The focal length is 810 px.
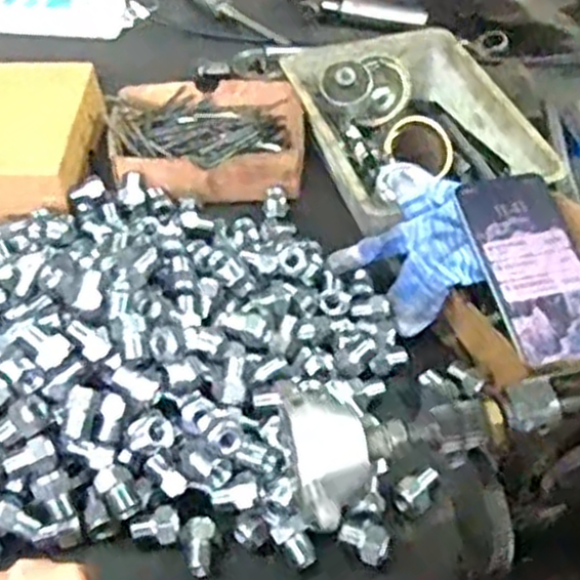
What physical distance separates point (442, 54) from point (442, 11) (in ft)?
0.979

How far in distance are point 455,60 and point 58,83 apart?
0.375m

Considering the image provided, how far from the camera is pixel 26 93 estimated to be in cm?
72.9

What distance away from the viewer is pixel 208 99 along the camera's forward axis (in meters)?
0.772

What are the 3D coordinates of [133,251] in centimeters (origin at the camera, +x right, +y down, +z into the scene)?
(-11.4, -2.8, 59.2)

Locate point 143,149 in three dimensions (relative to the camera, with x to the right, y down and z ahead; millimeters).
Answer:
(-132, -127, 729)

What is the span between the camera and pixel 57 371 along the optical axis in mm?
492

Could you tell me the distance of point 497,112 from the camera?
0.730 m

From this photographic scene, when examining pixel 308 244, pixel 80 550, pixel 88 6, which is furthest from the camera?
pixel 88 6

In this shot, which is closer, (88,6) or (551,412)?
(551,412)

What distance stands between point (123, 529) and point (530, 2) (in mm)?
791

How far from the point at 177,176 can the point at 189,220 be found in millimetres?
67

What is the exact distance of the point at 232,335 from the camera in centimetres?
54.6

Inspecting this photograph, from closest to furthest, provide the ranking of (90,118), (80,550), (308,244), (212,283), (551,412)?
(551,412)
(80,550)
(212,283)
(308,244)
(90,118)

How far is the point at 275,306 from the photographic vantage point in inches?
22.92

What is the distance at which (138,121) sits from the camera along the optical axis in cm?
73.3

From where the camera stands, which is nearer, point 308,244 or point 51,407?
point 51,407

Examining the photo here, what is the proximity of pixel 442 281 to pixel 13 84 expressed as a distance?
431 mm

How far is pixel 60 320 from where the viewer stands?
505 millimetres

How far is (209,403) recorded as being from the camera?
504 mm

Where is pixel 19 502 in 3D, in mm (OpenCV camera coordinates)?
(-158, 125, 477)

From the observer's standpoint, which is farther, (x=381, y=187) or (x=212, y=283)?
(x=381, y=187)

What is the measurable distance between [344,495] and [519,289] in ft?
0.987
